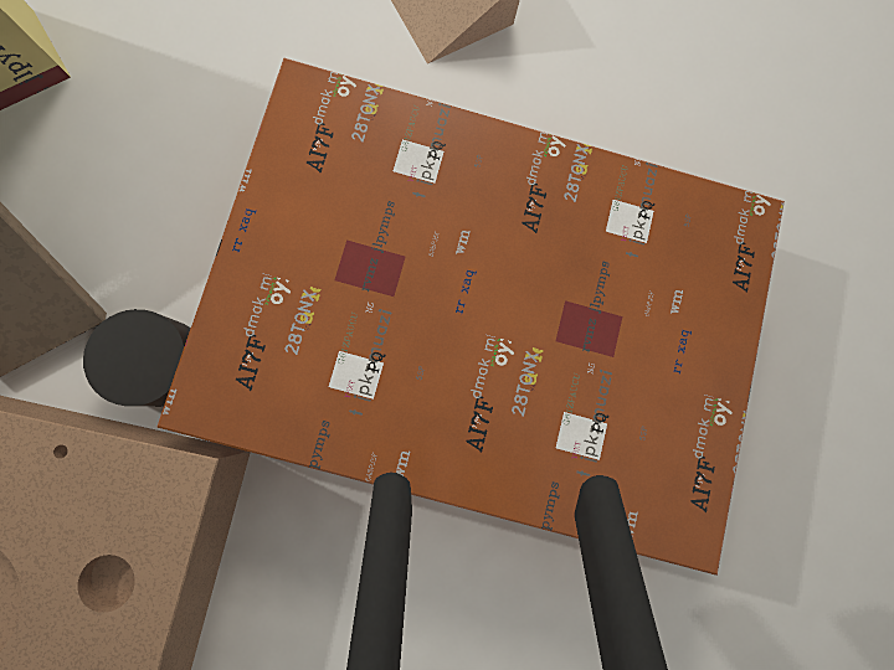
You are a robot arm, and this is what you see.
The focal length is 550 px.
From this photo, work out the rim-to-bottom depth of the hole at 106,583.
about 0.8 centimeters

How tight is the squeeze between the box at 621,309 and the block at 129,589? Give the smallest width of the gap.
about 0.5 centimeters

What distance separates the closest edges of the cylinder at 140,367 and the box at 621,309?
about 0.5 centimeters

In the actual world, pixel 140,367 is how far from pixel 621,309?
about 18.6 centimeters

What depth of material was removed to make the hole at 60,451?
about 0.4 centimeters

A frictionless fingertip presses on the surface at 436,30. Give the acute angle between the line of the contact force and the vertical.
about 32°

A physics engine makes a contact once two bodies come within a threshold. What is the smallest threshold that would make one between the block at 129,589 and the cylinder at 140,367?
about 0.9 centimeters

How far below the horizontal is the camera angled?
about 81°

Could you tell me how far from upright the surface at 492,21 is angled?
about 0°

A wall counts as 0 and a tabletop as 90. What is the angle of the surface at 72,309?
about 47°

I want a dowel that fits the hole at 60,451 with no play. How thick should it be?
about 0.5 centimeters

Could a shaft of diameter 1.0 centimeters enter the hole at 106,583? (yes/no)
yes

